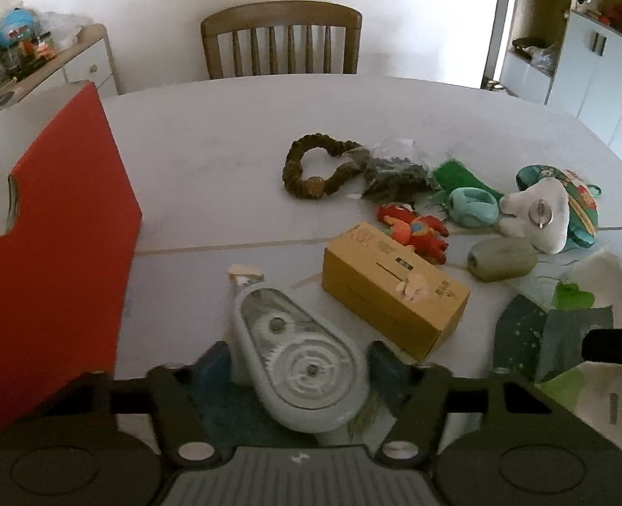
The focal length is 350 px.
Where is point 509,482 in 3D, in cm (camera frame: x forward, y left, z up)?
(4.4, -3.6, -4.0)

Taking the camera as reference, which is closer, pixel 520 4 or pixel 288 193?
pixel 288 193

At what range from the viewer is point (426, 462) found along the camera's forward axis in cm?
5.5

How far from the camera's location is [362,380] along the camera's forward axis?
0.129 meters

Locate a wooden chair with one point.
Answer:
[283,15]

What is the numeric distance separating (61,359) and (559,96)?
8.886ft

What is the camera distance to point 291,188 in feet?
0.784

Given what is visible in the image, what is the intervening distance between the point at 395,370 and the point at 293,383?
4.3 cm

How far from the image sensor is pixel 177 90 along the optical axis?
0.385 m

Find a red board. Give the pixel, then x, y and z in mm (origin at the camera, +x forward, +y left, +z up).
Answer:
[33,281], at (99, 103, -10)

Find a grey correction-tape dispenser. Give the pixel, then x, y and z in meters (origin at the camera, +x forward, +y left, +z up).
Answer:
[298, 360], at (0.138, 0.005, -0.044)

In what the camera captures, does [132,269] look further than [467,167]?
No

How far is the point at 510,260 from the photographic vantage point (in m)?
0.189

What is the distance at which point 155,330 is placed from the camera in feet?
0.560

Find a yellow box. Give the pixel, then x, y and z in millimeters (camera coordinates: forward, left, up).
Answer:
(396, 290), at (153, -38, -17)

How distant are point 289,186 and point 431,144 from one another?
15.1 centimetres

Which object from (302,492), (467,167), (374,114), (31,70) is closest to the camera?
(302,492)

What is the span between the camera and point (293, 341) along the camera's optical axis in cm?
14.5

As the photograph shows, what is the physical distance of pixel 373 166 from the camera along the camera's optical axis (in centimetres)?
23.2

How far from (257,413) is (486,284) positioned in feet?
0.495

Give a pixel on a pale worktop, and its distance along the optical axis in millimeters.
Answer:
(219, 151), 284 millimeters

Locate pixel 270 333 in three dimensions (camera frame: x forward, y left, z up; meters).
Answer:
(0.148, 0.018, -0.035)
